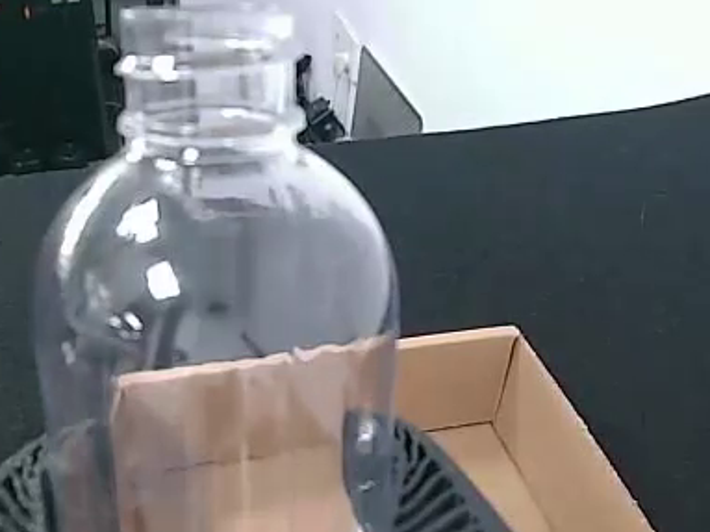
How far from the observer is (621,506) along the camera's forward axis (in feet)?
0.872

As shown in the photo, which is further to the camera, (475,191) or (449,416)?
(475,191)

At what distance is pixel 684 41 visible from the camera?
65.7cm

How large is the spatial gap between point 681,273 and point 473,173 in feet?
0.378

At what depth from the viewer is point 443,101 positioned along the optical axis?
3.502 feet

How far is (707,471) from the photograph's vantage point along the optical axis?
0.331 metres

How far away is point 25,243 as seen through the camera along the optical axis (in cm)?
40.3

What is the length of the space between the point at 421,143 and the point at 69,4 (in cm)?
122.3

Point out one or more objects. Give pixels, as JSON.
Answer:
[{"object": "open-necked bottle", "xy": [215, 314]}]

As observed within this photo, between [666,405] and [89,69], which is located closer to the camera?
[666,405]

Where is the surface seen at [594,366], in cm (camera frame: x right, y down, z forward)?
(10.0, 4.2, 36.8)

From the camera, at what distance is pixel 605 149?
0.489 m

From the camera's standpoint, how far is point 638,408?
1.154ft

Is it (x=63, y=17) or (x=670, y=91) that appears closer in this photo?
(x=670, y=91)

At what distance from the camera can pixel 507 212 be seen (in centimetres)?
44.3

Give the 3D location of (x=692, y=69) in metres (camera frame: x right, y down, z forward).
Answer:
(0.245, -0.144, 0.654)

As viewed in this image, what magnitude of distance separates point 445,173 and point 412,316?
4.43 inches

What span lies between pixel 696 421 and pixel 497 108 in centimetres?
63.7
